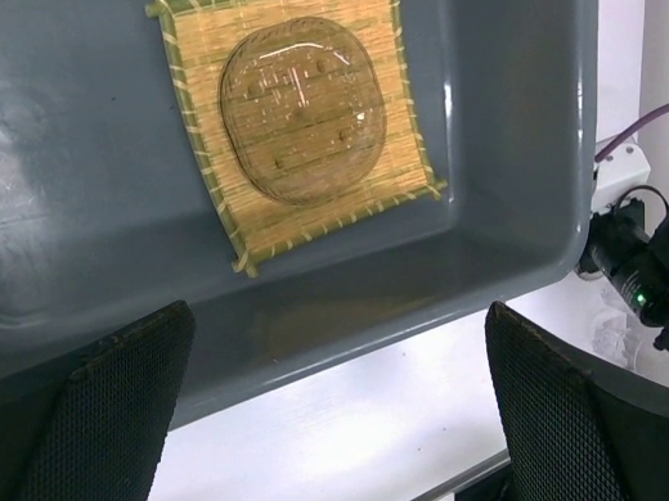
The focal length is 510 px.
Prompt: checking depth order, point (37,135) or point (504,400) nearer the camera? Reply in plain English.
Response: Point (504,400) is closest.

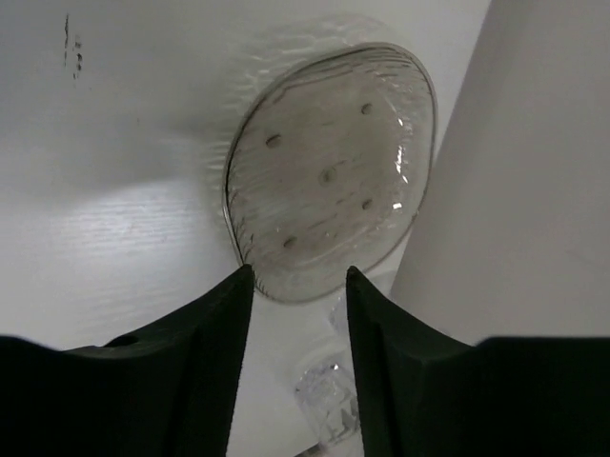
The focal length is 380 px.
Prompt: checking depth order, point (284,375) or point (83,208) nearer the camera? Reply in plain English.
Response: Point (83,208) is closest.

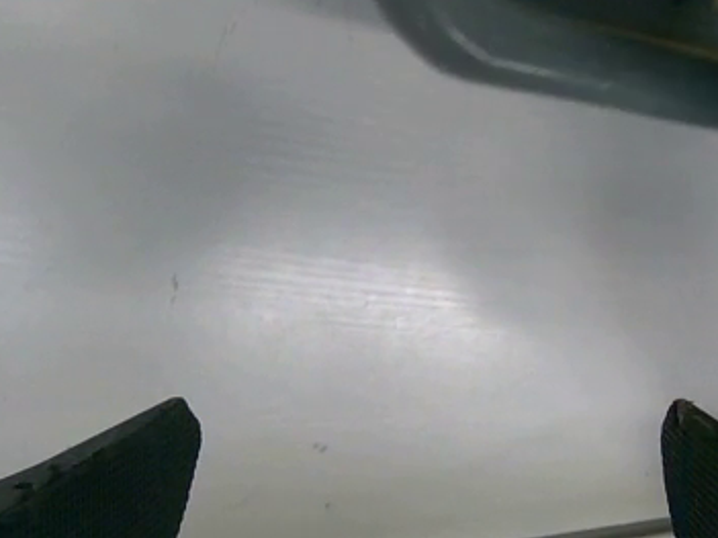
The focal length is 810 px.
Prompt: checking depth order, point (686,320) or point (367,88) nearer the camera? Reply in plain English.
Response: Point (367,88) is closest.

